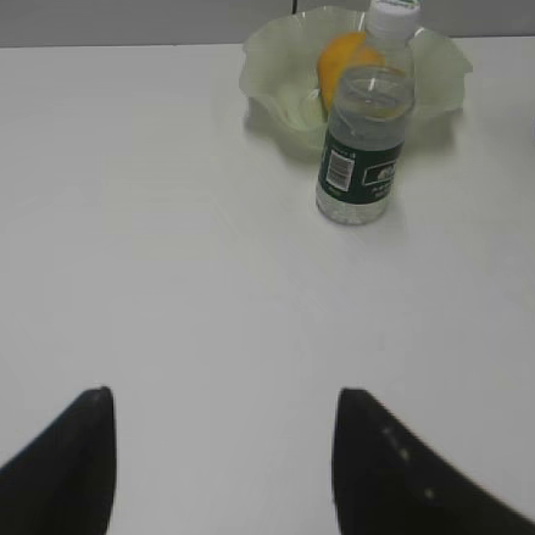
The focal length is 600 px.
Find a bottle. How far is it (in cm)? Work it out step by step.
Position in the image: (373, 104)
Endpoints: (334, 99), (408, 119)
Span in the image = sqrt((408 - 334)^2 + (119 - 99)^2) = 77 px
True span ≈ 5.3 cm
Depth = focal length * true span / span in the image = 600 * 5.3 / 77 = 41.3 cm
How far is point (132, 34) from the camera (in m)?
0.680
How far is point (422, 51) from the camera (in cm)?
58.6
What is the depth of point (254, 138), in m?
0.570
